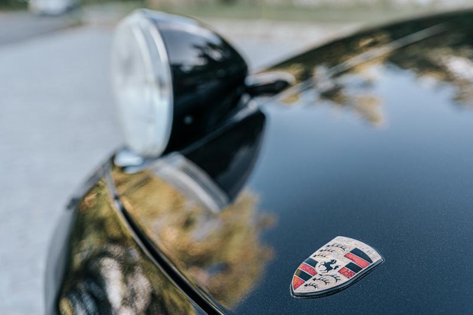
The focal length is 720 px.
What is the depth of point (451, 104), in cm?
55.9
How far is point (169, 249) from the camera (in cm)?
50.4
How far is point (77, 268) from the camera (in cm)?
53.0
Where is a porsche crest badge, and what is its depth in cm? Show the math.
Pixel: (333, 267)
Edges: (291, 288), (373, 249)
Size in the image = sqrt((373 - 291)^2 + (288 - 249)^2) = 91 px
Real size: about 5.6 cm
Depth = focal length * real size / size in the image = 720 * 5.6 / 91 = 44.3 cm
